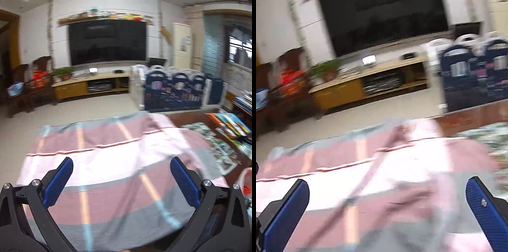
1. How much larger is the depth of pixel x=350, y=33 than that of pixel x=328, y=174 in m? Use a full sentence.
The distance from the camera to pixel x=350, y=33 minus the distance to pixel x=328, y=174 comes out to 1.89 m.
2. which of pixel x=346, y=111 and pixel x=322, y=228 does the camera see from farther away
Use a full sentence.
Ranking pixel x=346, y=111 and pixel x=322, y=228 by depth, the farther comes out as pixel x=346, y=111.
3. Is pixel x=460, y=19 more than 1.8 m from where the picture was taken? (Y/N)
Y.
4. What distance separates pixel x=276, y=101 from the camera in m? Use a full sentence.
From where the picture was taken, pixel x=276, y=101 is about 2.38 m away.
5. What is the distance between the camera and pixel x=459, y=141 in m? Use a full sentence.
From the viewpoint of this photo, pixel x=459, y=141 is 0.49 m away.
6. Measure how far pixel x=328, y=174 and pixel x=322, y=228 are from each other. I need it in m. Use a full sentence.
The estimated distance from pixel x=322, y=228 to pixel x=328, y=174 is 0.19 m.
